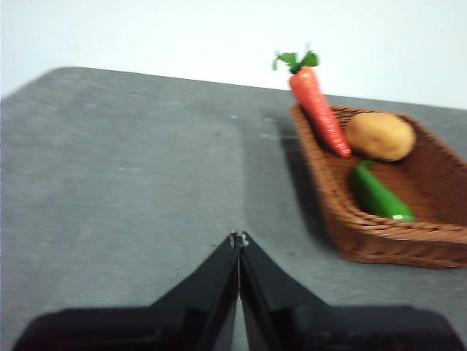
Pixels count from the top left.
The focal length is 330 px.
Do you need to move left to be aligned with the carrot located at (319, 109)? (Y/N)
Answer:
N
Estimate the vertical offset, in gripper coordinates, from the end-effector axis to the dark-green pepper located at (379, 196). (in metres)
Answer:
Down: 0.065 m
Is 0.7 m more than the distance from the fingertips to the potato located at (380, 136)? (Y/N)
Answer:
Y
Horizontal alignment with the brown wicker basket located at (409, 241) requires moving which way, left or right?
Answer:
Right
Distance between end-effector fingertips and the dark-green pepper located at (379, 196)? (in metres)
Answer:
Approximately 0.248 m
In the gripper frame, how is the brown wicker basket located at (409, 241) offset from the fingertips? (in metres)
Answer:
Right: 0.132 m; down: 0.066 m; forward: 0.109 m
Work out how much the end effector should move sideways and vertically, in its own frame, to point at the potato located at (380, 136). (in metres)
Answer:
Right: 0.187 m; down: 0.033 m
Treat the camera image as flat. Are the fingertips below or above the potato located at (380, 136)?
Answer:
Below
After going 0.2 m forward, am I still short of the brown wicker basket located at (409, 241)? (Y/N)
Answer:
N
